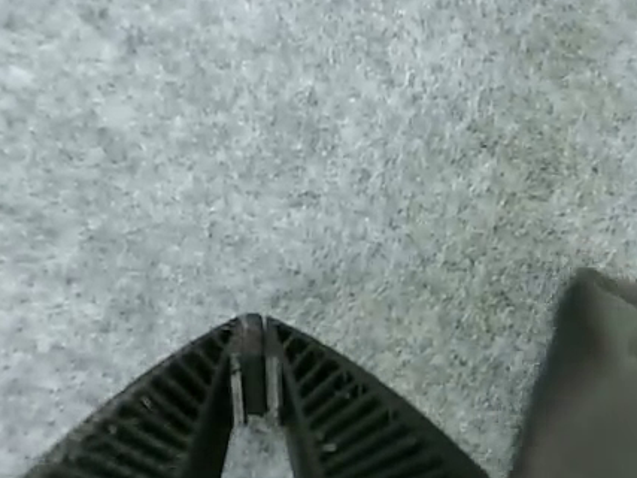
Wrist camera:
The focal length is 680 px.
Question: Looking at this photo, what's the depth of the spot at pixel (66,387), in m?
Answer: It's roughly 0.13 m from the lens.

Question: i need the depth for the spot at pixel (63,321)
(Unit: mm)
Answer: That's 128 mm.

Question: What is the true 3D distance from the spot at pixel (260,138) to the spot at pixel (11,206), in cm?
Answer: They're about 5 cm apart.

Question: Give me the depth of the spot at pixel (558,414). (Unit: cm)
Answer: Depth: 14 cm.

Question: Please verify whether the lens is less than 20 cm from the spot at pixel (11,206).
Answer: yes

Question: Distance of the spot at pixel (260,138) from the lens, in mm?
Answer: The camera is 135 mm from the spot at pixel (260,138).

